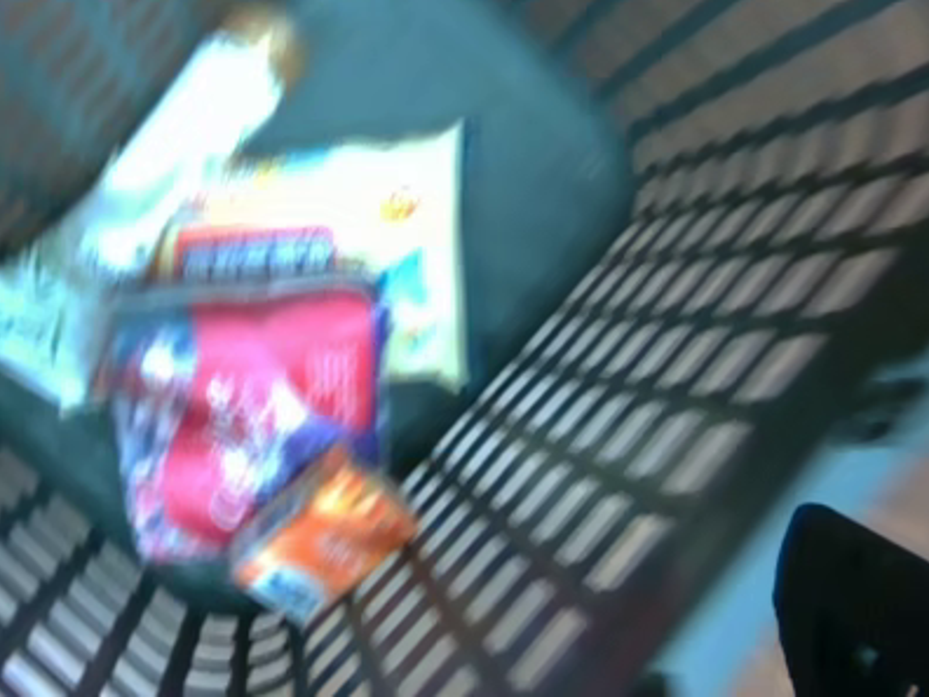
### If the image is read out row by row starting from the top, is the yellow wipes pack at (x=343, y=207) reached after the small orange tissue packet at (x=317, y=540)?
No.

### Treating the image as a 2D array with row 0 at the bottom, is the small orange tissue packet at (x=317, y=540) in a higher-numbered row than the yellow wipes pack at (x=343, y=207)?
No.

